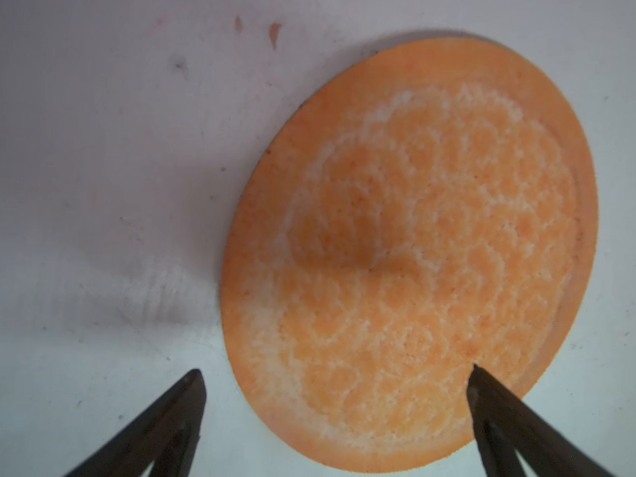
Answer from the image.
Calculate the distance from pixel column 342, row 299 to pixel column 154, row 94. Answer in cm. It's about 10.3 centimeters.
what is distance between pixel column 48, row 369 and pixel column 199, row 383
Answer in cm. I get 6.4 centimeters.
Distance from pixel column 390, row 115 to pixel column 84, row 144 (cm)? It comes to 10.9 centimeters.
Please tell me the depth of pixel column 48, row 369 as seen from the camera. Answer in cm. Roughly 10.9 centimeters.
